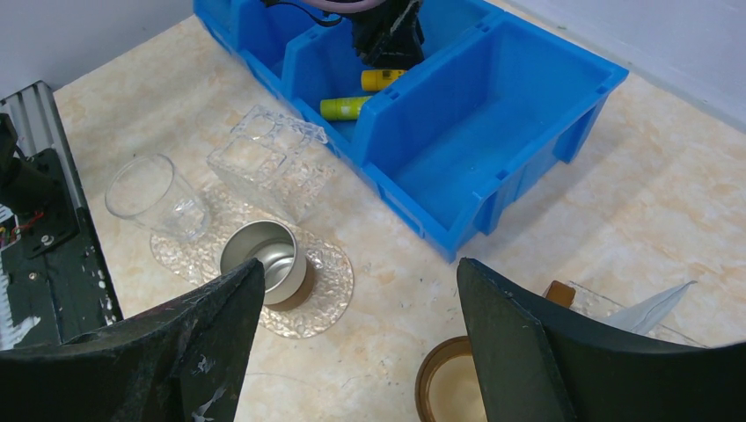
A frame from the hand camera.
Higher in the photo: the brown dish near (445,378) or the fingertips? The fingertips.
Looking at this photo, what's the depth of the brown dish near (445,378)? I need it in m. 0.285 m.
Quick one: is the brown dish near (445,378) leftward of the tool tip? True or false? False.
